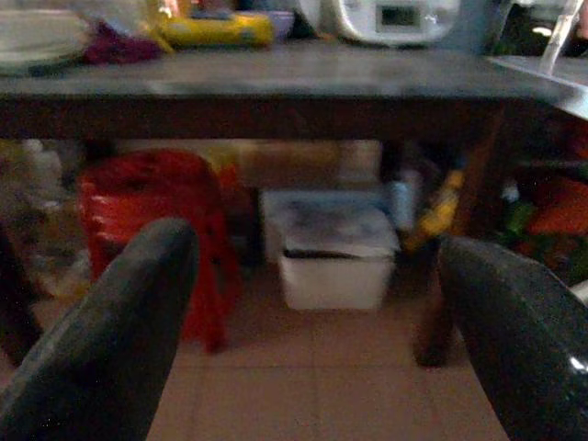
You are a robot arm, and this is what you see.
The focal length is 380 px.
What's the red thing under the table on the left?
It's a stack of red plastic stools.
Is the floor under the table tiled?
Yes, you can see tile lines across the floor.
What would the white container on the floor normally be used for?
It's normally used for storing or holding things.
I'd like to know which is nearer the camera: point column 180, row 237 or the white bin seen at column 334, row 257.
point column 180, row 237
